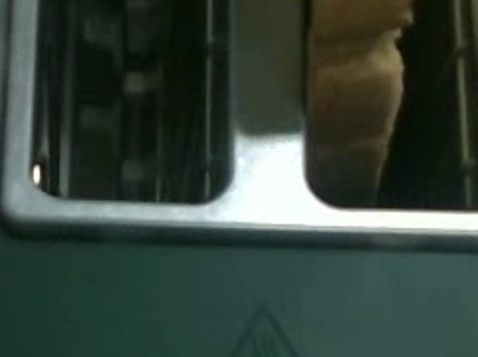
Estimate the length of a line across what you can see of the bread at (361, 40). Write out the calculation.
True size ≈ 1.5 cm
Edges: (307, 38), (397, 42)
Size in the image = √((397 − 307)² + (42 − 38)²) = 90 px
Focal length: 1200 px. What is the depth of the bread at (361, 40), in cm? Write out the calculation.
Distance from the camera = focal length × true size ÷ size in the image = 1200 × 1.5 ÷ 90 = 20.0 cm
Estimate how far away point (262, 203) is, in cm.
21.2
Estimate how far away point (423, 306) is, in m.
0.206
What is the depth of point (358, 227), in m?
0.210
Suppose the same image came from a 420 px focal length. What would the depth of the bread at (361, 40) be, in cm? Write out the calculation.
Distance from the camera = focal length × true size ÷ size in the image = 420 × 1.5 ÷ 90 = 7.0 cm
